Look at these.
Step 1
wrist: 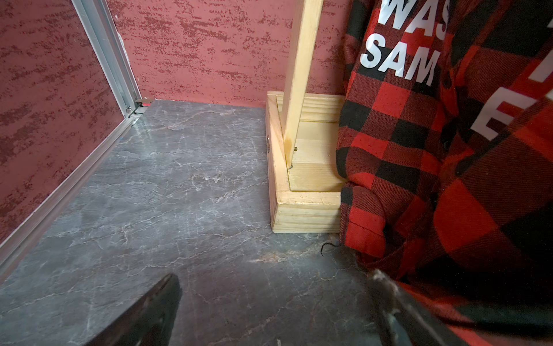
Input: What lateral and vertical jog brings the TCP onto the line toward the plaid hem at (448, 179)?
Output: For the TCP to aim directly at the plaid hem at (448, 179), the required in-plane correction is 13.8 centimeters to the right and 1.4 centimeters up.
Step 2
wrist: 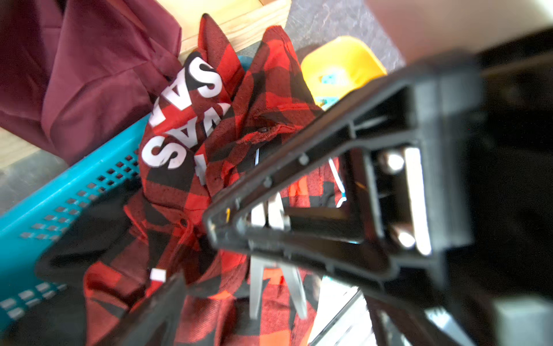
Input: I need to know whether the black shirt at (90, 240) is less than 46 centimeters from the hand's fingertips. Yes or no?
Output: yes
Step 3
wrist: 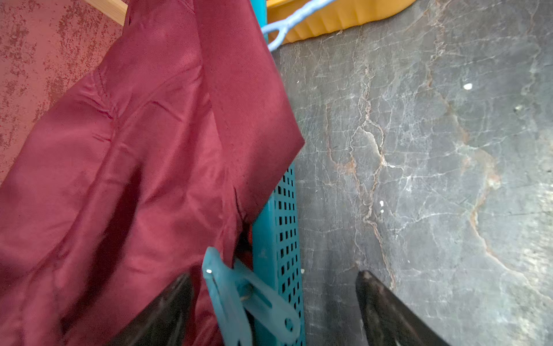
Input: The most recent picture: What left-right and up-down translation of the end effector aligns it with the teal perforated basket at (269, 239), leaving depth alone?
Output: Pointing the fingers straight at the teal perforated basket at (269, 239) calls for a shift of 0.3 centimeters to the left and 1.6 centimeters up.
